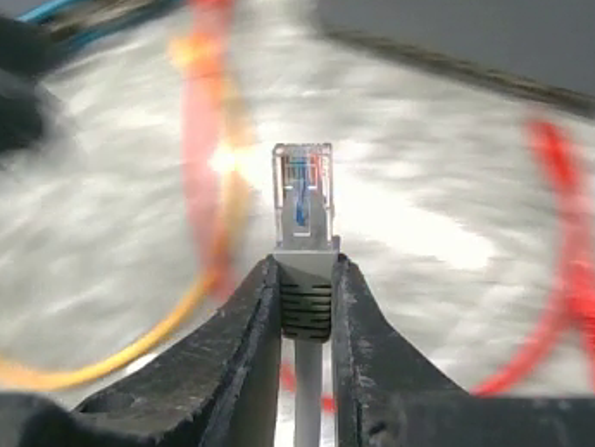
**Which is the more faraway one, the spot at pixel (x=459, y=306) or the spot at pixel (x=33, y=328)?
A) the spot at pixel (x=33, y=328)
B) the spot at pixel (x=459, y=306)**
A

**Does the spot at pixel (x=137, y=180) or the spot at pixel (x=504, y=14) sit farther from the camera?
A) the spot at pixel (x=504, y=14)
B) the spot at pixel (x=137, y=180)**
B

**Is the spot at pixel (x=357, y=352) more in the foreground than the spot at pixel (x=490, y=14)?
A) Yes
B) No**
A

**Find the distance between the spot at pixel (x=209, y=221) and the camera.
A) 666 millimeters
B) 362 millimeters**
B

